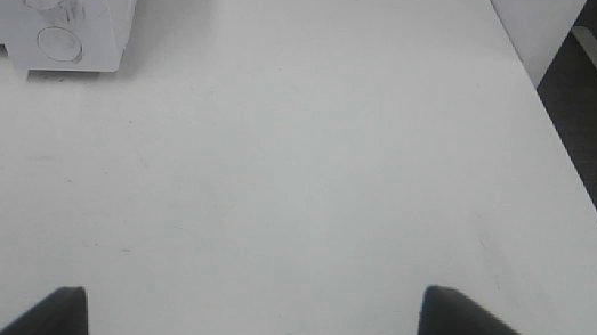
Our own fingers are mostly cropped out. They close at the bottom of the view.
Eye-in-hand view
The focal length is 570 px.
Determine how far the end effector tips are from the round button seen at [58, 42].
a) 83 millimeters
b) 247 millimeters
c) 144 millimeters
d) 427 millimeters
d)
